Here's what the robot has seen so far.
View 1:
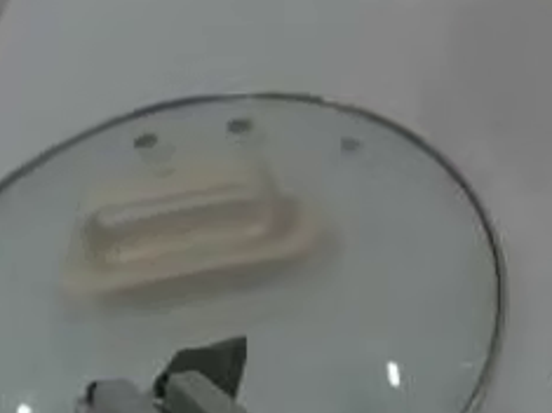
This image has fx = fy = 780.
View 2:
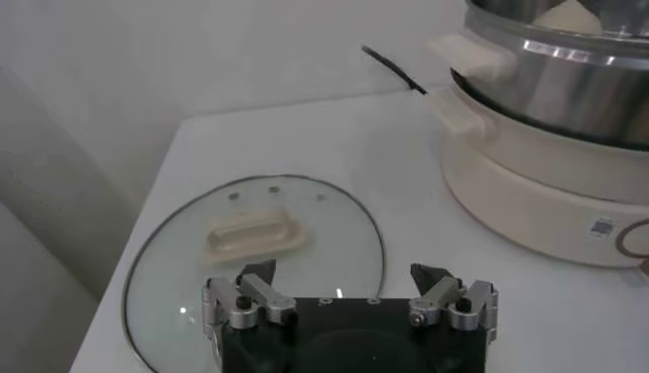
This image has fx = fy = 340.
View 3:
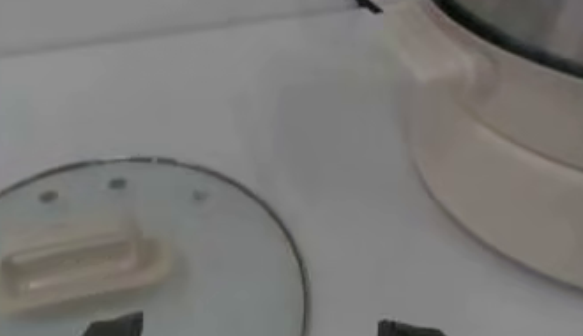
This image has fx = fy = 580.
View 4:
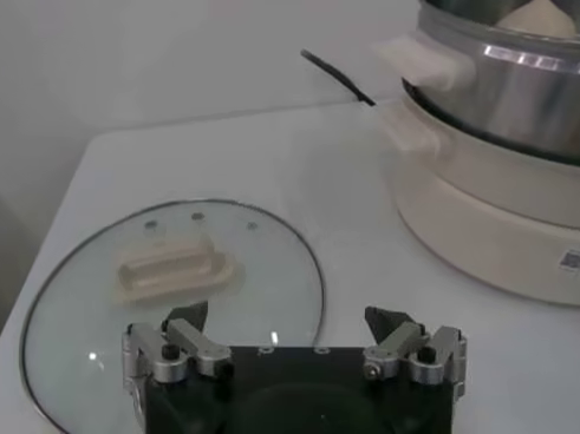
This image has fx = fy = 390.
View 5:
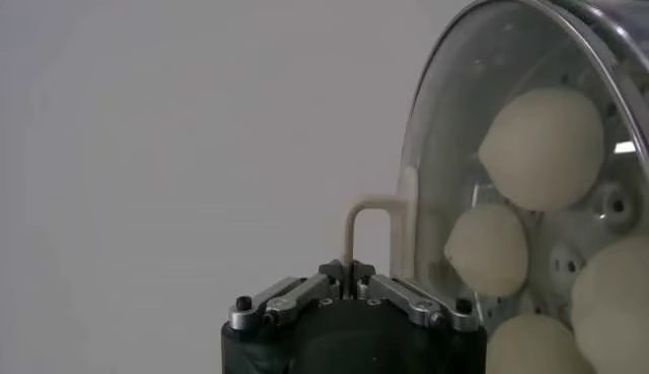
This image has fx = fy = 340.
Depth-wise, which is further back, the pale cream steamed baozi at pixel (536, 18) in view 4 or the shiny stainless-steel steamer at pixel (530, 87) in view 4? The pale cream steamed baozi.
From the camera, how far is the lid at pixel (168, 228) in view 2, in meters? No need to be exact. 0.41 meters.
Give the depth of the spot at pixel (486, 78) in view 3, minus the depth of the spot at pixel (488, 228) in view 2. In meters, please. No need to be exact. -0.05 meters.
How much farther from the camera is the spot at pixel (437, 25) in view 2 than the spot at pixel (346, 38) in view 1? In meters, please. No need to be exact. 0.08 meters.
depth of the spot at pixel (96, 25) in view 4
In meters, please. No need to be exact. 0.52 meters.
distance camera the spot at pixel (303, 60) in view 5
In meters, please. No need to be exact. 0.51 meters.
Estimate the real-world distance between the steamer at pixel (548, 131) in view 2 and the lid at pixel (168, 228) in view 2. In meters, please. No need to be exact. 0.41 meters.
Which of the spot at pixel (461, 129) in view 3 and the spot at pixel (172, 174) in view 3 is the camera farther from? The spot at pixel (172, 174) in view 3.
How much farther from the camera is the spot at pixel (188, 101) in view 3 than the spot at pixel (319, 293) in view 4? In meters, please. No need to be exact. 0.18 meters.
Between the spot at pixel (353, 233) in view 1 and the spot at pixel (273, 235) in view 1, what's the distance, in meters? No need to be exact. 0.05 meters.
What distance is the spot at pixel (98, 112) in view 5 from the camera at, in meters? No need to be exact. 0.52 meters.
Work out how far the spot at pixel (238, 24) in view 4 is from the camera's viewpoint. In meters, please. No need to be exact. 0.56 meters.
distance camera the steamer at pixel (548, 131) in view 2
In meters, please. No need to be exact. 0.28 meters.
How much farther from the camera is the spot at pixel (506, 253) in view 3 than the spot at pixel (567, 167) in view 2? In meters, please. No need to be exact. 0.10 meters.
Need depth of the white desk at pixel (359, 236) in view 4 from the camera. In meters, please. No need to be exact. 0.43 meters.
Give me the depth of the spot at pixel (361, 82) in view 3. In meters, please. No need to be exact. 0.57 meters.
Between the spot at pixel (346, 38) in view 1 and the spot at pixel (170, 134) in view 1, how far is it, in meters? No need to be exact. 0.14 meters.
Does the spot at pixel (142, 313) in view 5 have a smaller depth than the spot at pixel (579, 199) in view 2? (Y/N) N.
